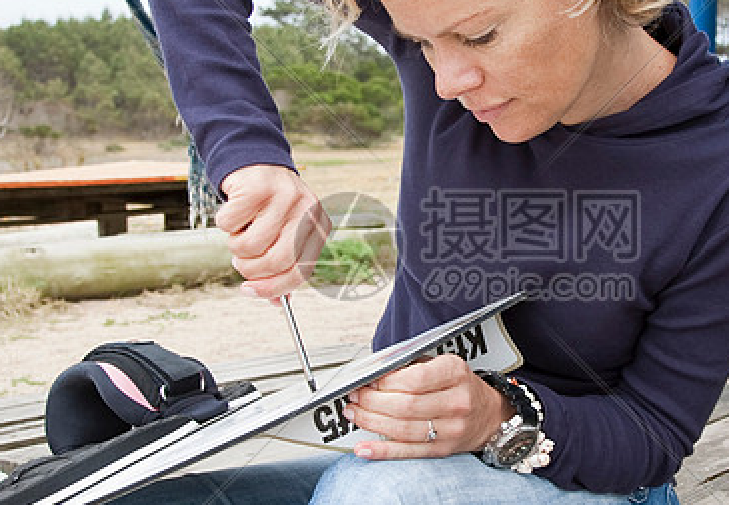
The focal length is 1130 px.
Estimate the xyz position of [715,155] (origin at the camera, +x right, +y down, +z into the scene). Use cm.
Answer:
(33, -9, 104)

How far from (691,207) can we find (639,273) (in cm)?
8

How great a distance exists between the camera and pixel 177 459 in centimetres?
89

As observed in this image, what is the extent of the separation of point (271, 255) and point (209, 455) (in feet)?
0.55

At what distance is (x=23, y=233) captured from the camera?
23.7 feet

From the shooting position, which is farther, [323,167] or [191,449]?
[323,167]

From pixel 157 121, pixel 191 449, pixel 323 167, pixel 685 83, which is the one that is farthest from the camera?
pixel 157 121

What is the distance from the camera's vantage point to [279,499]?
1.10m

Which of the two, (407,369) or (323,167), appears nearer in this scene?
(407,369)

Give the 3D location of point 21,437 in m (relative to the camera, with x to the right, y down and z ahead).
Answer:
(-0.59, 0.32, 2.03)

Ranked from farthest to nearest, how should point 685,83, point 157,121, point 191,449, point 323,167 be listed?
point 157,121 > point 323,167 > point 685,83 > point 191,449

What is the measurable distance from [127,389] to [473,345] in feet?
1.03

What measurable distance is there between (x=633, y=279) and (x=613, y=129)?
0.15 meters

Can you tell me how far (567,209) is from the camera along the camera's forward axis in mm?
1082

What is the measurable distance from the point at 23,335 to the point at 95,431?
3.62m

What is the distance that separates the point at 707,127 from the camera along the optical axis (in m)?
1.06

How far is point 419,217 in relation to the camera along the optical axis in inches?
47.3

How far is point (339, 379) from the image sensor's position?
0.94 metres

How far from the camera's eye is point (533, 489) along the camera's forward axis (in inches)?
37.7

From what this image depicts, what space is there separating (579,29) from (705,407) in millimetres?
380

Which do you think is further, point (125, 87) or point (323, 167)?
point (125, 87)

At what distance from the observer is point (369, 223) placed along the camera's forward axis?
21.2 feet

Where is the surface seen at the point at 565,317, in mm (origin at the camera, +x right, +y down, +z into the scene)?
(196, 63, 1081)
